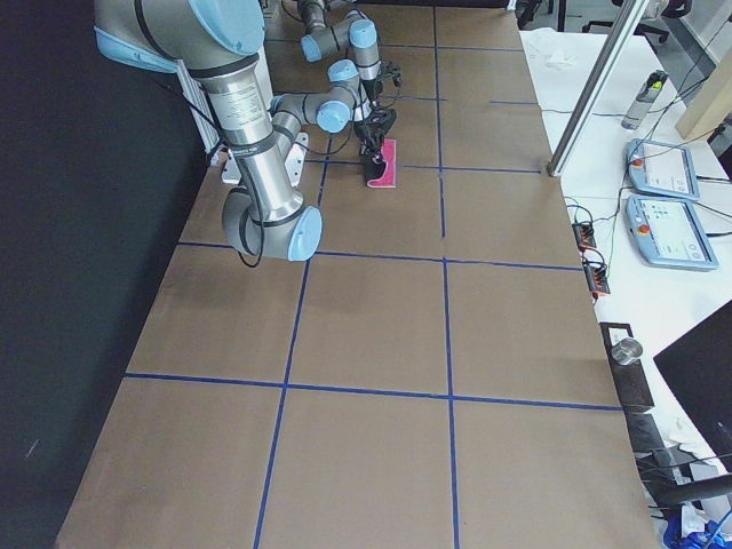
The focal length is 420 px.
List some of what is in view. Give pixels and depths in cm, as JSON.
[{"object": "black mat strip", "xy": [635, 392], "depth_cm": 105.2}, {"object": "aluminium frame post", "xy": [595, 101], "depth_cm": 118.5}, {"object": "small metal cup", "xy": [623, 351], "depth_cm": 108.3}, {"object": "grey water bottle", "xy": [650, 90], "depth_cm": 165.6}]
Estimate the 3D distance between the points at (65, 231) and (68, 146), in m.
0.177
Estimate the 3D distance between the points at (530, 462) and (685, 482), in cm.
38.3
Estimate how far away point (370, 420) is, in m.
0.978
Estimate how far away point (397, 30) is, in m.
2.043
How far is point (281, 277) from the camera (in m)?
1.203
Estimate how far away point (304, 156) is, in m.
1.470
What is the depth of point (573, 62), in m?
2.051
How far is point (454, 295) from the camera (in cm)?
117.3
